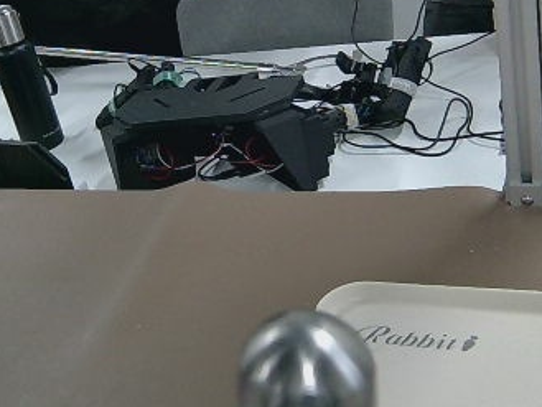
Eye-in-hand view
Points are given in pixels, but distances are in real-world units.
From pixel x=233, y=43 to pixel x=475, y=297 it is 1.068 m.
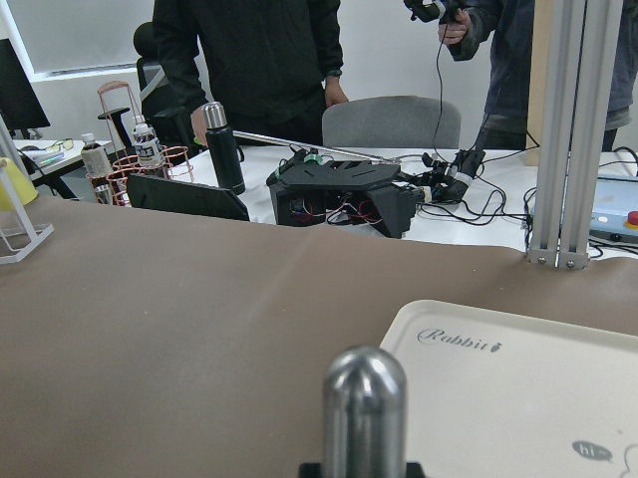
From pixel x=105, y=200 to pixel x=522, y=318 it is 1.032 m.
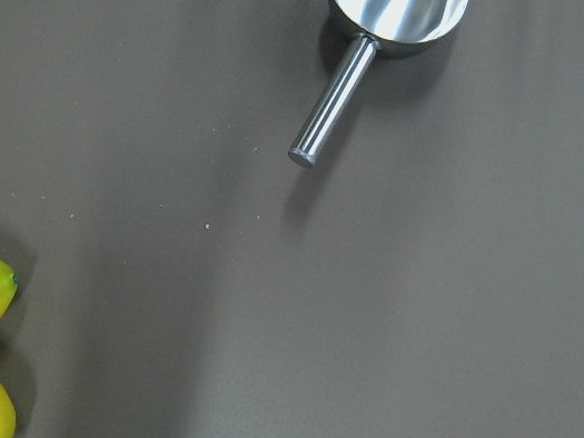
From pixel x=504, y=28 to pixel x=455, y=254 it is 0.175 m.
